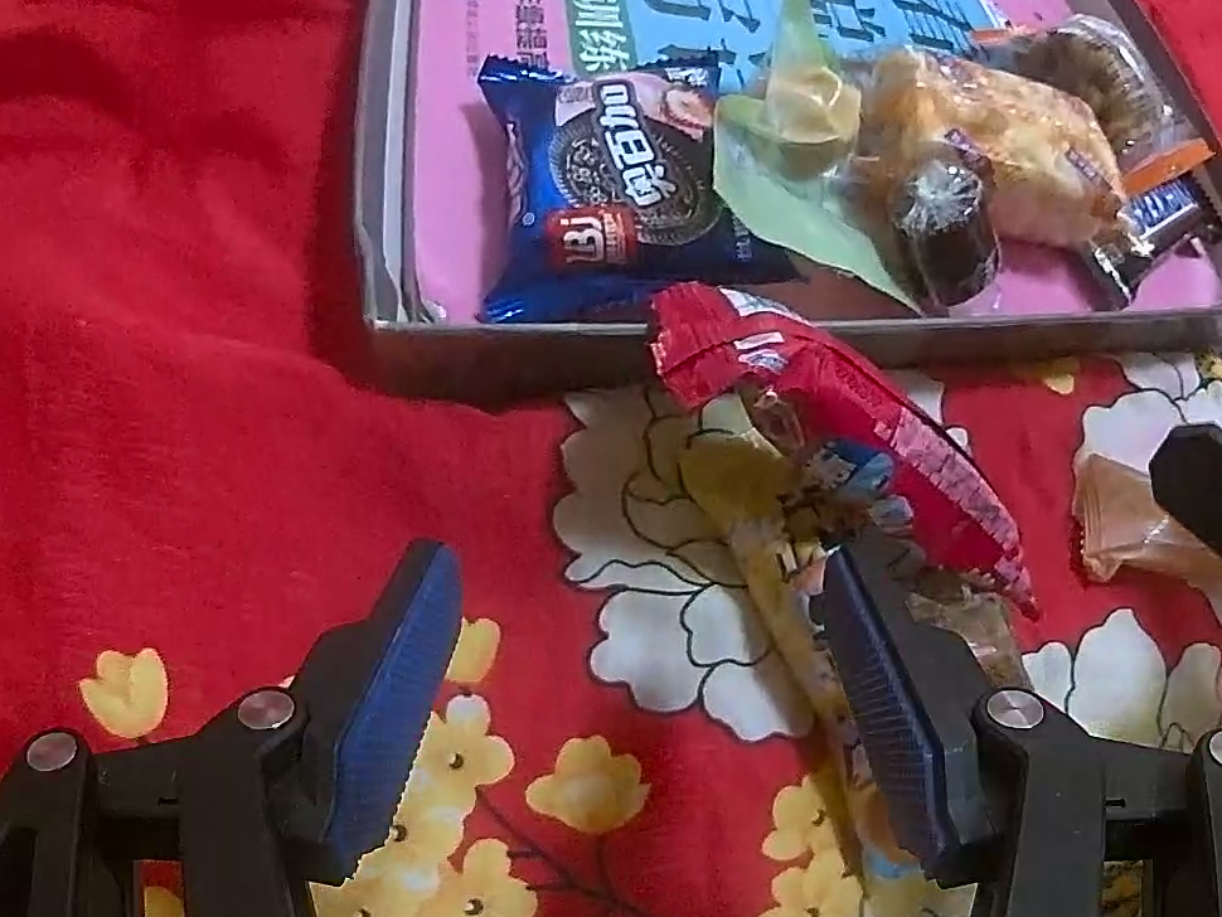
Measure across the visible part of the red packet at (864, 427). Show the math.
True span ≈ 2.6 cm
Edge pixels: (818, 497), (893, 384)
Span in the image = √((893 − 818)² + (497 − 384)²) = 136 px
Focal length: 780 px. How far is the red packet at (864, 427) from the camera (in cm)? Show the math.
Distance from the camera = focal length × true span ÷ span in the image = 780 × 2.6 ÷ 136 = 14.9 cm
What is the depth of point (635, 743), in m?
0.146
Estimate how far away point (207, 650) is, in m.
0.126
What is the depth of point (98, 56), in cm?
17.3
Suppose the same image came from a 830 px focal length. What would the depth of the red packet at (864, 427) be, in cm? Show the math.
Distance from the camera = focal length × true span ÷ span in the image = 830 × 2.6 ÷ 136 = 15.9 cm
